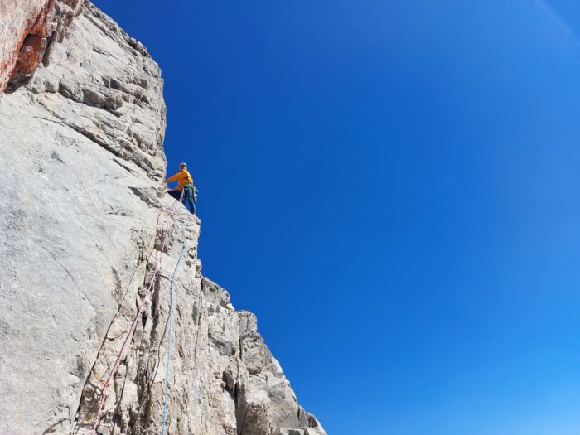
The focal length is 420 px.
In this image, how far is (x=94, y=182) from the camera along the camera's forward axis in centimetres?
1009

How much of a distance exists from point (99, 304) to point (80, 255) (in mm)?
1029

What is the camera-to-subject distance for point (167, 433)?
28.3ft

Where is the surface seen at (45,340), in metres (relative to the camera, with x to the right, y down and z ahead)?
(-3.87, 1.94, 6.69)

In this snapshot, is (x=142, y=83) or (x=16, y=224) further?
(x=142, y=83)

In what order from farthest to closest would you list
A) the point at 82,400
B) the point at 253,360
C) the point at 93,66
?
the point at 253,360 > the point at 93,66 > the point at 82,400

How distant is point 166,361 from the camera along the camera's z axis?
9.33 meters

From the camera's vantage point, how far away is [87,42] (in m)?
15.0

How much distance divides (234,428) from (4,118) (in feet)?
31.5

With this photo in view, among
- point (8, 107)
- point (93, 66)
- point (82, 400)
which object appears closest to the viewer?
point (82, 400)

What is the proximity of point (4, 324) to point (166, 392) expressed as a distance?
3747 mm

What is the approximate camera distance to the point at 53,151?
9484mm

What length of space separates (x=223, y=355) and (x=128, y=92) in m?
9.71

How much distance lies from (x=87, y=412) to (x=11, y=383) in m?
1.75

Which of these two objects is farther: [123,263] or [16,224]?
[123,263]

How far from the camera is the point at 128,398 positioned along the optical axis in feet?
27.3

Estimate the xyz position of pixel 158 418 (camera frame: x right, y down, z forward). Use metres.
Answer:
(-2.66, 4.08, 8.57)

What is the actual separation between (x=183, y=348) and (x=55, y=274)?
3.76m

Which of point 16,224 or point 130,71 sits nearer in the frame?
point 16,224

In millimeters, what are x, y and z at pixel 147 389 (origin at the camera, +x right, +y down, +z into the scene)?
(-2938, 3542, 8703)

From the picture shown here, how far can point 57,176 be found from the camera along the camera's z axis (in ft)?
29.6

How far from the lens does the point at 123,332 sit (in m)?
8.73

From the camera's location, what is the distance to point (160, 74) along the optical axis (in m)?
18.8
